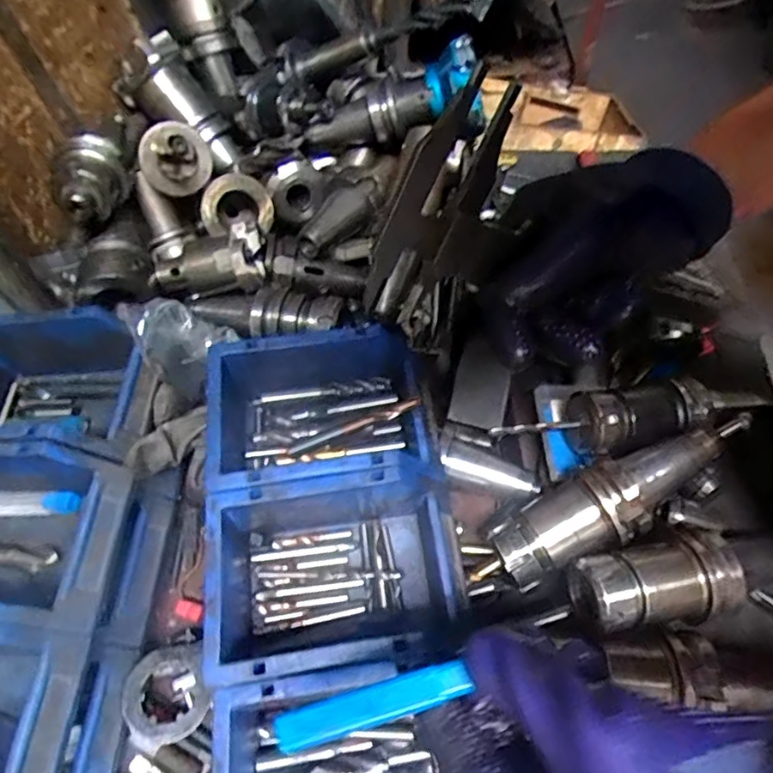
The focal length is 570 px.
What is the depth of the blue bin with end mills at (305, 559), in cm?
35.4
